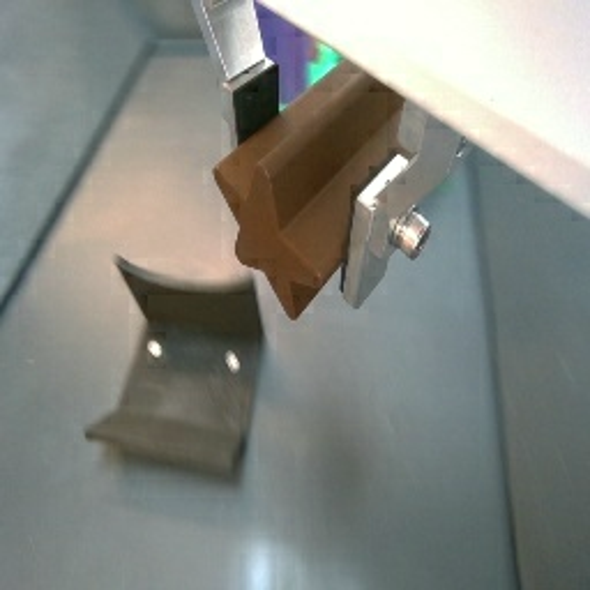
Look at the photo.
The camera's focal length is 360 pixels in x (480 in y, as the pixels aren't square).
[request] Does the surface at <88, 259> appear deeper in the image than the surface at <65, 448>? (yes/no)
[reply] yes
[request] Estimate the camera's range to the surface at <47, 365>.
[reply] about 349 millimeters
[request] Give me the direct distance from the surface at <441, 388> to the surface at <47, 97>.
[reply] about 541 millimeters
